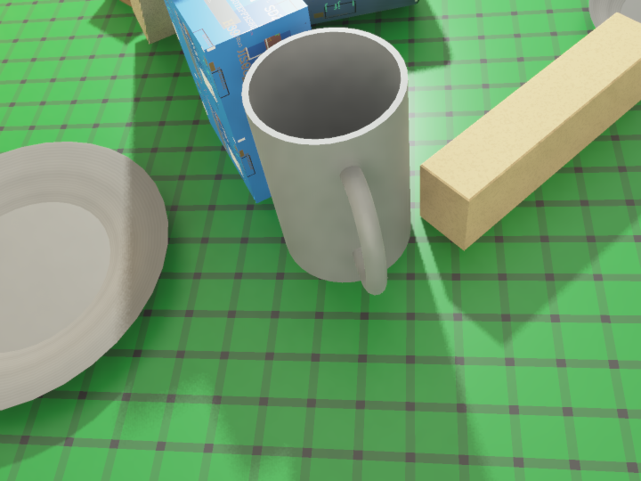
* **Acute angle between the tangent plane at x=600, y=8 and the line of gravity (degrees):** 66°
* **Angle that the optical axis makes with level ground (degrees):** 55°
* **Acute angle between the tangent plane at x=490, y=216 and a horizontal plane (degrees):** 90°
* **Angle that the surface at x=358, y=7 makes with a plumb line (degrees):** 25°
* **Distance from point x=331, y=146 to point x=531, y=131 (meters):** 0.131 m
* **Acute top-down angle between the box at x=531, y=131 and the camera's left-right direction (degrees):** 40°
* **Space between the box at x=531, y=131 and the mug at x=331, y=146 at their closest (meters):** 0.006 m
